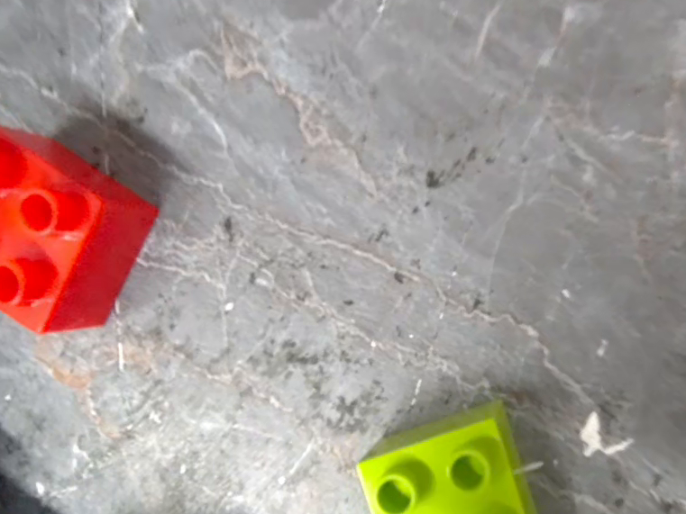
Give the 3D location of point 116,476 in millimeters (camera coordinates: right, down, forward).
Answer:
(-54, 53, 172)

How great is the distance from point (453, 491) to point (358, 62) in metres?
0.093

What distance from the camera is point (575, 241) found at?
13.2 centimetres

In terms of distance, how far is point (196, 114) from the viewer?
0.163m

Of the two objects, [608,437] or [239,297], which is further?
[239,297]

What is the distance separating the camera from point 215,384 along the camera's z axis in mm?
162

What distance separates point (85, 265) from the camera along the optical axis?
15.6cm

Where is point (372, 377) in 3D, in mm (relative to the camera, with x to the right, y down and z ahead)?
(8, 27, 149)

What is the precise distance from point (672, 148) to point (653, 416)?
0.190 ft

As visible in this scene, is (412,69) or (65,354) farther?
(65,354)

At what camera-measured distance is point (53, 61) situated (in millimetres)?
175

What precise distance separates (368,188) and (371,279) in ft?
0.065

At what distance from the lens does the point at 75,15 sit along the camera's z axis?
0.173 m

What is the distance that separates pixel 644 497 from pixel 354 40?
121 millimetres

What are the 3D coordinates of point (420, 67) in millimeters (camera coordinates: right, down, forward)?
(19, -40, 145)

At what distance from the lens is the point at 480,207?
0.458ft

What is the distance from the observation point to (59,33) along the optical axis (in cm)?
17.5

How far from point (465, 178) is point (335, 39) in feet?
0.138

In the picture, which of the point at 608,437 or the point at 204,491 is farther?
the point at 204,491

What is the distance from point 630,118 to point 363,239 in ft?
0.220

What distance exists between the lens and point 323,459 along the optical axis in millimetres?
153
